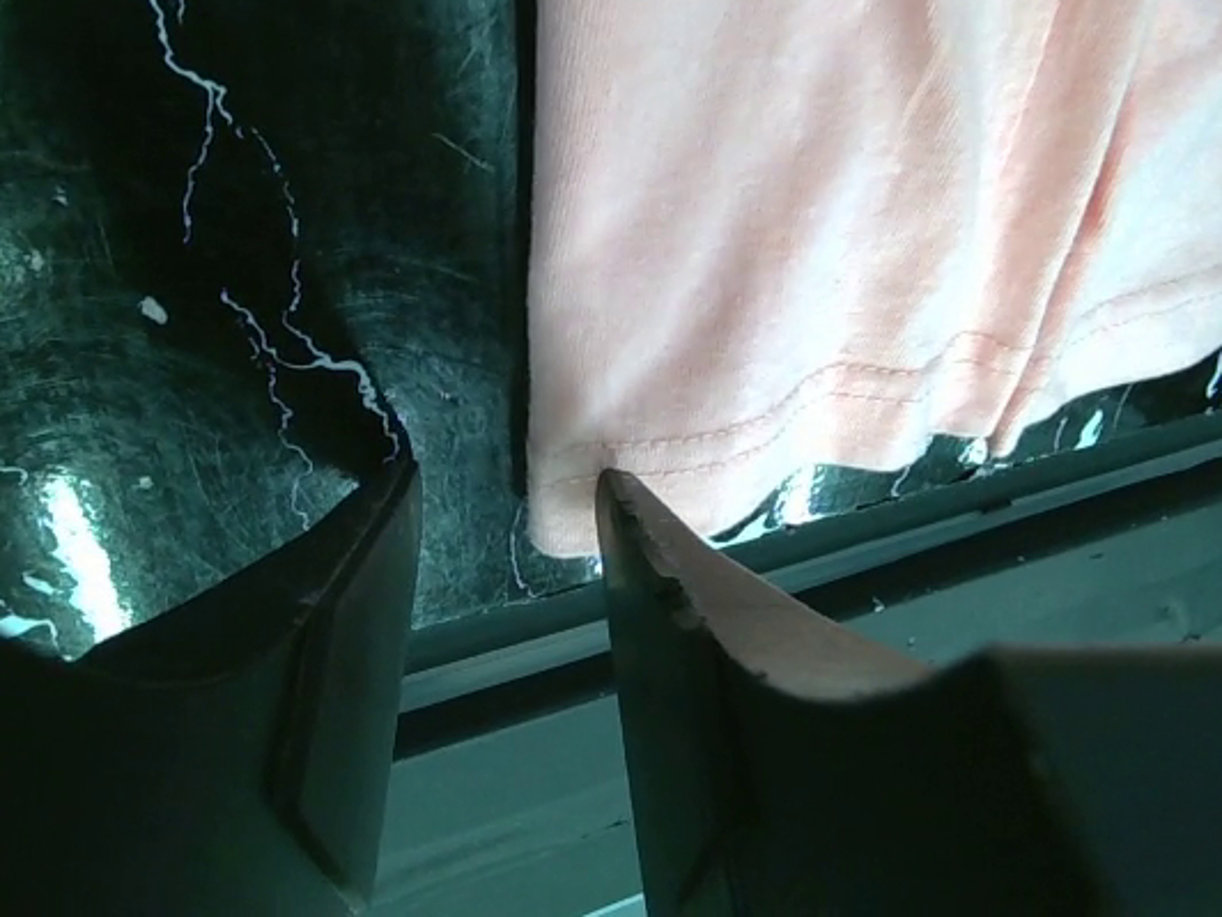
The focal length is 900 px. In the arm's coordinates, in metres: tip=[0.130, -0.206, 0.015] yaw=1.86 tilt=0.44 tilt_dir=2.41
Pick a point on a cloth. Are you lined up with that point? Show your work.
Cloth: pixel (894, 79)
Where the gripper would land: (489, 457)
Error right in the picture ≈ 0.062 m
Error up in the picture ≈ 0.061 m
Picture right, in the arm's axes = (cos(yaw), sin(yaw)) = (cos(1.86), sin(1.86)) = (-0.285, 0.958)
Picture up, in the arm's axes = (-sin(yaw), cos(yaw)) = (-0.958, -0.285)
Move = error right · picture right + error up · picture up = 0.062 · (-0.285, 0.958) + 0.061 · (-0.958, -0.285) = (-0.076, 0.042) m
New position = tip + move = (0.130, -0.206) + (-0.076, 0.042) = (0.054, -0.164) m
Distance to move = √((-0.076)² + 0.042²) = 0.087 m
Lined up (within 0.02 m)? 0.087 ≥ 0.02, so no
